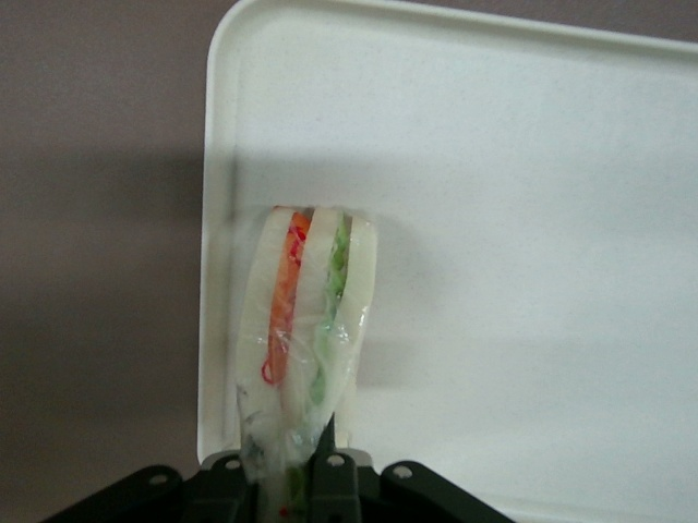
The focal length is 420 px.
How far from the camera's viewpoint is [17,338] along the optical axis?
0.778 ft

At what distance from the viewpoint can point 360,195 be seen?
0.673ft

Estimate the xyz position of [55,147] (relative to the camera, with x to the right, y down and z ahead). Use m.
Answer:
(-0.145, -0.058, 0.205)

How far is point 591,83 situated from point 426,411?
18.3 cm

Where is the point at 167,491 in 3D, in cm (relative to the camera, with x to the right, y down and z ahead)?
(-4.5, 5.5, 10.3)

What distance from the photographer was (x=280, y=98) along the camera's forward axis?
0.193 meters

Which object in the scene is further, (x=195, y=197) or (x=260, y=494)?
(x=195, y=197)

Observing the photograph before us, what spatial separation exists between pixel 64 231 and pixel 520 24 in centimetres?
24.0

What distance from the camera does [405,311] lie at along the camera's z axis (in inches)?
8.72

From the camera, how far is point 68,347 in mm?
238

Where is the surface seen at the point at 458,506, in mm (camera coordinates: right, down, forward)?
(24, 55, 96)

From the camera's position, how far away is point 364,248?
0.598ft

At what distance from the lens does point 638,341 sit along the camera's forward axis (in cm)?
22.2

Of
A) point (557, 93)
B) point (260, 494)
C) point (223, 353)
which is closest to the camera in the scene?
point (260, 494)

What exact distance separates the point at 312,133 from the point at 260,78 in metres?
0.033

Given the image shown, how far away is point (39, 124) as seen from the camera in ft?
0.663

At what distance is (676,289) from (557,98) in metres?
0.115

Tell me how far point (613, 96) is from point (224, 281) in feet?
0.673

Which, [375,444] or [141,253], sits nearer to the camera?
[141,253]

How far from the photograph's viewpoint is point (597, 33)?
0.180 meters

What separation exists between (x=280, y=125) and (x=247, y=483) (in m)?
0.150

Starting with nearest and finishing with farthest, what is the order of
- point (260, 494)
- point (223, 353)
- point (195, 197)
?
point (260, 494) < point (195, 197) < point (223, 353)

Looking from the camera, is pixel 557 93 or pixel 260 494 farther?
pixel 557 93
